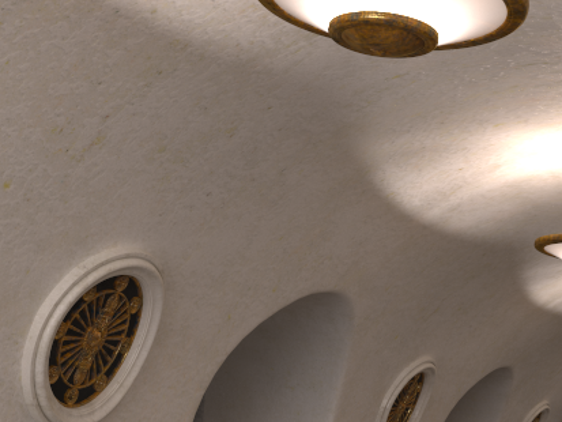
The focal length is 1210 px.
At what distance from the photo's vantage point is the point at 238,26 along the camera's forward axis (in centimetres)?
619

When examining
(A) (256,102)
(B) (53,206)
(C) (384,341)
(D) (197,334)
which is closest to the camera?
(B) (53,206)

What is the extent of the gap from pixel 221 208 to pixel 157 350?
1.11 m

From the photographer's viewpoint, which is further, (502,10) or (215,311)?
(215,311)

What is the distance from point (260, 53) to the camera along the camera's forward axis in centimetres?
651

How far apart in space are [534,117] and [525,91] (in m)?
0.54

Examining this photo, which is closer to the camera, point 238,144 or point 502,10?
point 502,10

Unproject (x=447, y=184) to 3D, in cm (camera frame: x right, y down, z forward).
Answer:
(127, -20, 926)

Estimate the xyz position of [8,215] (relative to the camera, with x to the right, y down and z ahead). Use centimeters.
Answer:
(-141, 3, 626)

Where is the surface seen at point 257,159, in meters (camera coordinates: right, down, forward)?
(-0.14, -0.31, 7.54)

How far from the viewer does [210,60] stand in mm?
6368

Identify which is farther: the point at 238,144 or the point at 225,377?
the point at 225,377

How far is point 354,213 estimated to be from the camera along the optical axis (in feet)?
29.4

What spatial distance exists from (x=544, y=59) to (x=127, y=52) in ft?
8.36

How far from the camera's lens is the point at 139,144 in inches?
262

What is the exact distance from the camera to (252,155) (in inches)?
294

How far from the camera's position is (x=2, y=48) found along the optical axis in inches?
215

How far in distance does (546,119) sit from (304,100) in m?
1.96

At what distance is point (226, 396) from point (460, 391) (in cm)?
376

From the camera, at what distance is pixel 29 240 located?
650 cm

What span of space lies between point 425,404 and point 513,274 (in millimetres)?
1885

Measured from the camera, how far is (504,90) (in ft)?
25.1

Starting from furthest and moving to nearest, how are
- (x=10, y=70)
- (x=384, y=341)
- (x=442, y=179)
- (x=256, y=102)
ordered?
(x=384, y=341) > (x=442, y=179) > (x=256, y=102) > (x=10, y=70)
